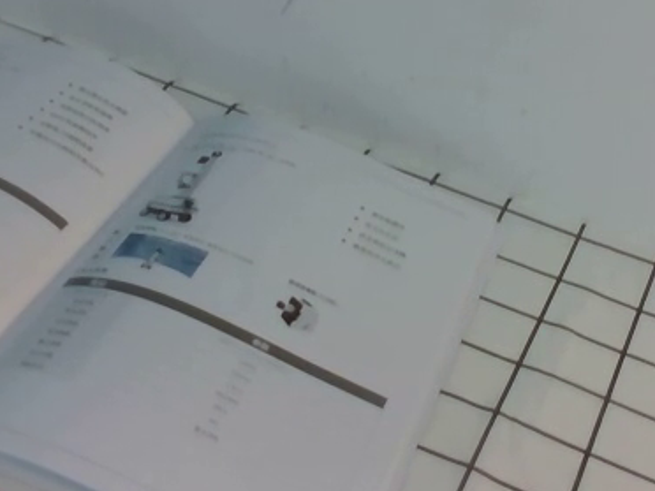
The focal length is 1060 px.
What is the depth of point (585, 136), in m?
0.636
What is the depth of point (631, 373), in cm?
58.6
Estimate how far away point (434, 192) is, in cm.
67.4
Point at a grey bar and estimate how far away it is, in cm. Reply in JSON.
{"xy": [143, 293], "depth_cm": 55.4}
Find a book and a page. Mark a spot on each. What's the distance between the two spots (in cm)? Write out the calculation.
Book: pixel (185, 322), depth ≈ 54.3 cm
Page: pixel (229, 372), depth ≈ 52.6 cm
Offset in the image plane ≈ 3.4 cm
Depth offset = 54.3 − 52.6 = 1.7 cm
Distance = √(offset in the image plane² + depth offset²) = √(3.4² + 1.7²) = 3.8 cm
